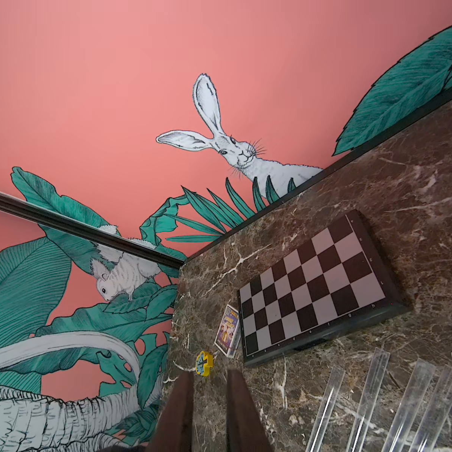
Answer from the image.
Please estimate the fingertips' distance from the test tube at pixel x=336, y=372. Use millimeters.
approx 335 mm
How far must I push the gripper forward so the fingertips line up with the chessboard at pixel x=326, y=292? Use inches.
About 9.2 in, forward only.
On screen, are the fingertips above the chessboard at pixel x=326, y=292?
No.
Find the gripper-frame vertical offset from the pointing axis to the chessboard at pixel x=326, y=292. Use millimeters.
It's 151 mm down in the gripper's frame.
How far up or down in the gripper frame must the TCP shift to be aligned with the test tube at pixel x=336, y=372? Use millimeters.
It's 229 mm down in the gripper's frame.
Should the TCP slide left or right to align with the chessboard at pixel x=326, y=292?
Confirmed: right.
